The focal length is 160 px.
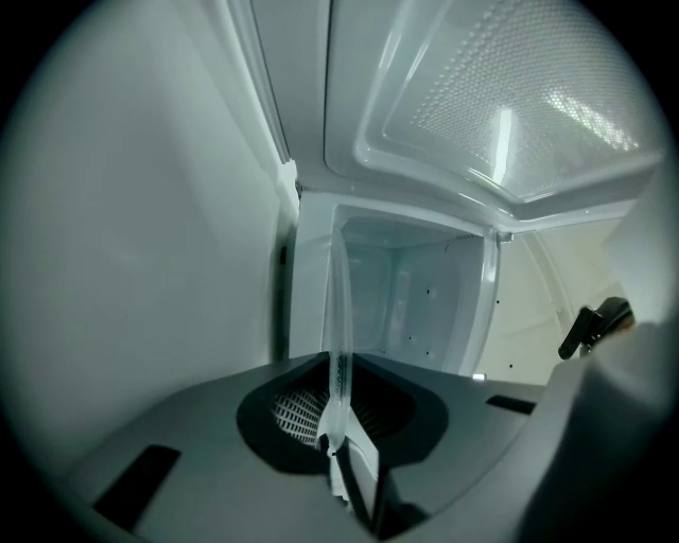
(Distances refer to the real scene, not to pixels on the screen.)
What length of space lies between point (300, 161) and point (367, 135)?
1.57 inches

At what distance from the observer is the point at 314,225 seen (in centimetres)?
12.3

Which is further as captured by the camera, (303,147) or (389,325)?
(389,325)

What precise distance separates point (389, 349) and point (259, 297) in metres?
0.383

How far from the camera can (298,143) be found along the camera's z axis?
0.216 feet

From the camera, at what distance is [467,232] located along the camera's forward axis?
14.9cm

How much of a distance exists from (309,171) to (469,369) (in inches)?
10.88

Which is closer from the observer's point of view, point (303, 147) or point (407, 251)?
point (303, 147)

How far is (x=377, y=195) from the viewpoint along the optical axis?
0.117 meters

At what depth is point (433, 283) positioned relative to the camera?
0.261 m

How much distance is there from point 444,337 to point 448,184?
0.219 m

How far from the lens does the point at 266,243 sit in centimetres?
11.4

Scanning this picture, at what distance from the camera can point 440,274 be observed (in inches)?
9.31

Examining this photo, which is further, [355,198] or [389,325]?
[389,325]

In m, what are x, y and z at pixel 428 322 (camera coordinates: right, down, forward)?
(0.161, 0.095, 0.267)

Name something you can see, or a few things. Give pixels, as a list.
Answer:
- plate [343, 317]

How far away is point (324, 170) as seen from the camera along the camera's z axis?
89 millimetres

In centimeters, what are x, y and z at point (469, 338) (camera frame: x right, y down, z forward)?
(15.6, 8.2, 15.5)
